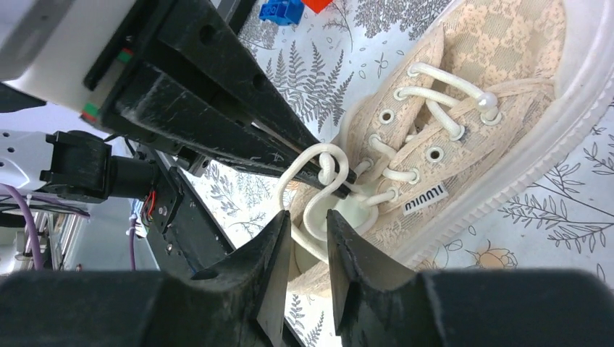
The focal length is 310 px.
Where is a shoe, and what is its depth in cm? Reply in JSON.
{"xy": [491, 101], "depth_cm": 14.4}
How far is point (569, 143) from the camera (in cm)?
15.7
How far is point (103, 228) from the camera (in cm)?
65.6
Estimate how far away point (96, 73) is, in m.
0.12
